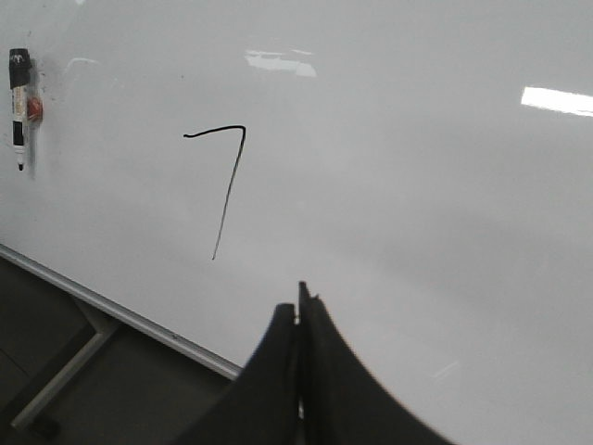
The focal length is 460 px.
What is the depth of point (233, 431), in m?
0.064
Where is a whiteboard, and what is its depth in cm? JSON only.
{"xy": [402, 185], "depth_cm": 34.6}
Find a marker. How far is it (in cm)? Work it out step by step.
Position in the image: (19, 65)
Endpoints: (20, 48), (20, 170)
Apparent span = 170 - 48 = 122 px
Physical span ≈ 14.6 cm
Depth = focal length · physical span / apparent span = 460 · 14.6 / 122 = 55.0 cm
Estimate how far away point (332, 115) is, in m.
0.372
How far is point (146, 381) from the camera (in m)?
1.221
